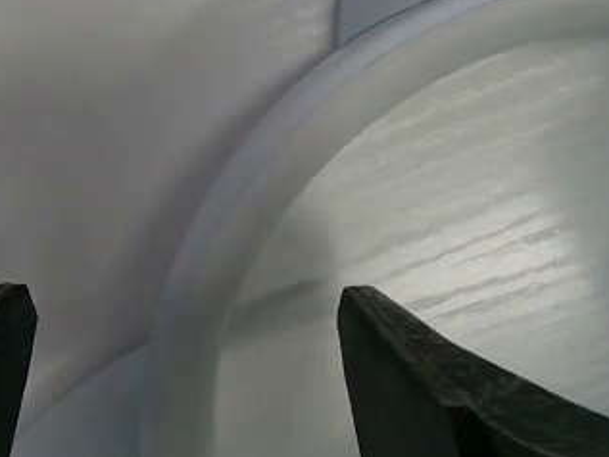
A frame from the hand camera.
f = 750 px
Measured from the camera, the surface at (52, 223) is 6 inches away.
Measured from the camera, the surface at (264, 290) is 6 inches away.
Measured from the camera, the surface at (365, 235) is 6 inches away.
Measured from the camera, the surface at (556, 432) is 3 inches away.
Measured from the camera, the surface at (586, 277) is 7 inches away.
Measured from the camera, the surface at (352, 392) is 6 inches away.
